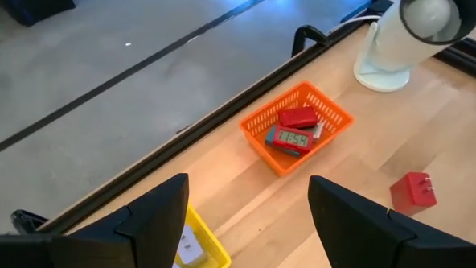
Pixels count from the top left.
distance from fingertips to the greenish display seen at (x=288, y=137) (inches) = 13.3
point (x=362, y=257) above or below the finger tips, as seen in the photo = below
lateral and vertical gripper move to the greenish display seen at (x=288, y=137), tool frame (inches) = right 3.8 / down 3.4
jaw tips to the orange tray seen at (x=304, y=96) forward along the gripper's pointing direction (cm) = 37.7
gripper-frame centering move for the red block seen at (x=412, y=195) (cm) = right 24.4 / down 13.3
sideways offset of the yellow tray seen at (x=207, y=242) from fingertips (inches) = left 1.3
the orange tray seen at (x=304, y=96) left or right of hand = right
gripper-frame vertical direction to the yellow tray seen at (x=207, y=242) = down
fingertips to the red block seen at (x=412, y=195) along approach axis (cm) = 20.5
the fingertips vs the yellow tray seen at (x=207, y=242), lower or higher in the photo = higher
